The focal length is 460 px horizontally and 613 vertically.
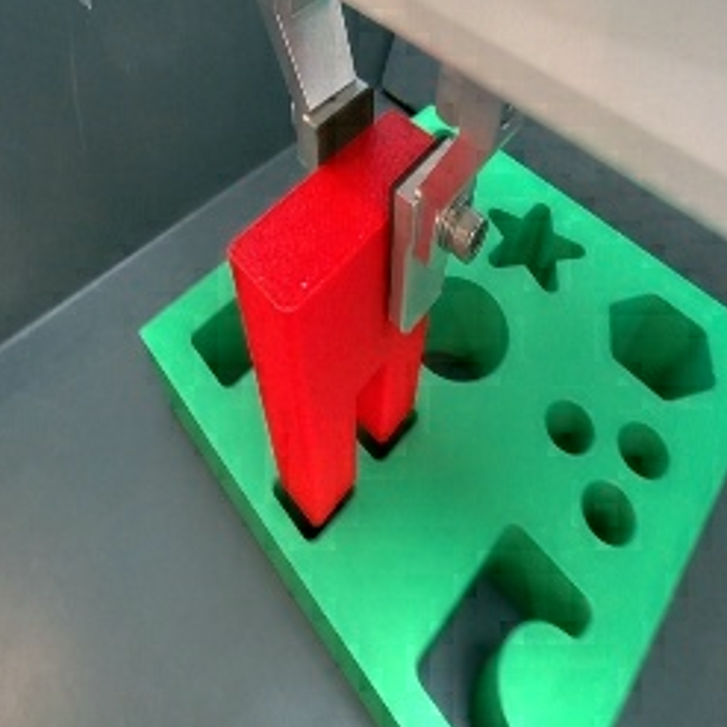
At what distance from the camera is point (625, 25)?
6.1cm

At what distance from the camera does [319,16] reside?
0.116m

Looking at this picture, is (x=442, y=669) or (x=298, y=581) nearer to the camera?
(x=298, y=581)

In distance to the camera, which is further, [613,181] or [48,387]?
[613,181]

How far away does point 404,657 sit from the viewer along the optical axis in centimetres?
16.4

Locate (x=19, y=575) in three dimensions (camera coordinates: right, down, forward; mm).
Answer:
(-170, 78, 220)

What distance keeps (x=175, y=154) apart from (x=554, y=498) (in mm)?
291

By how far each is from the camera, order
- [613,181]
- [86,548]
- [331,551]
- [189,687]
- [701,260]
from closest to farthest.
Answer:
[331,551]
[189,687]
[86,548]
[701,260]
[613,181]

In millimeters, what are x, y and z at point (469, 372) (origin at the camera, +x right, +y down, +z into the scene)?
(64, 4, 281)

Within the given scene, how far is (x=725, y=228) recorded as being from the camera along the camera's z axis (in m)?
0.063

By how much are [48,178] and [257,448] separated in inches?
7.78

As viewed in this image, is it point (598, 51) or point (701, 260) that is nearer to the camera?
point (598, 51)

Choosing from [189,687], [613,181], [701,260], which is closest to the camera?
[189,687]

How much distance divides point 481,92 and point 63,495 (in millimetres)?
253

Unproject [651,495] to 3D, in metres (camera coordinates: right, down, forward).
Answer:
(0.121, 0.042, 0.195)

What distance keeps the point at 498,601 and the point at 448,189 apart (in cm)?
16.8

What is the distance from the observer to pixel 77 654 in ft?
0.672

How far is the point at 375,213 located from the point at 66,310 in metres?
0.269

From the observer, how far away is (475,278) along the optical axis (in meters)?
0.249

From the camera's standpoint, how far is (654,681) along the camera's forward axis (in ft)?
0.681

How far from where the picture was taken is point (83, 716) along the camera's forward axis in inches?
7.64

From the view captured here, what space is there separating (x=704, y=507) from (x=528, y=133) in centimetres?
23.7

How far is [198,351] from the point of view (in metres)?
0.236
